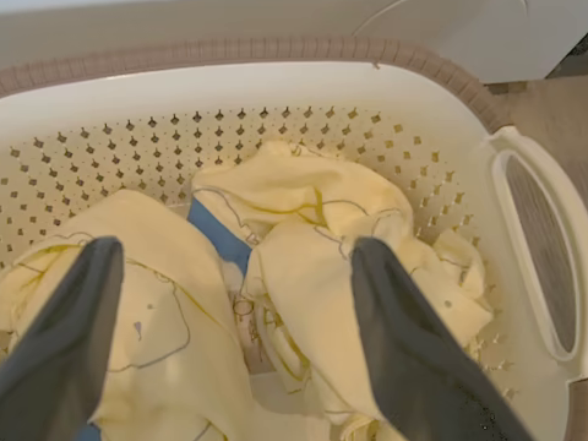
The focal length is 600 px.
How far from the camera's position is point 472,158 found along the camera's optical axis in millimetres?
303

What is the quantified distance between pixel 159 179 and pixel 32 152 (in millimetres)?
82

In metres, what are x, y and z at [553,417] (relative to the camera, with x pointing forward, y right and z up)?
(0.256, 0.104, -0.079)

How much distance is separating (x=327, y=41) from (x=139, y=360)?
0.183 metres

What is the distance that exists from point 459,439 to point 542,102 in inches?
17.92

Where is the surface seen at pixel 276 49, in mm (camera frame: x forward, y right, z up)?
(297, -8, 85)

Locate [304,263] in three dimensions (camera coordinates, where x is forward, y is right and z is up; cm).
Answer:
(32.6, 0.6, -2.3)

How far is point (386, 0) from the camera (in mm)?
325

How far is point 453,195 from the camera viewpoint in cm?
32.4

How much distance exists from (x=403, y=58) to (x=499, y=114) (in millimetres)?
52

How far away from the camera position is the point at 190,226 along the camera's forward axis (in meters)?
0.370

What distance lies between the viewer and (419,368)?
0.259ft

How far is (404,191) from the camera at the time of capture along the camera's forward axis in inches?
14.06

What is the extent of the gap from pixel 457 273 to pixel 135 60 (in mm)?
186

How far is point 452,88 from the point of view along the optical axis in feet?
0.966

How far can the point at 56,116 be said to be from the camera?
0.964 feet

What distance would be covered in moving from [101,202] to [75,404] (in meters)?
0.281

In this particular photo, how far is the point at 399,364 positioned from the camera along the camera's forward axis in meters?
0.082
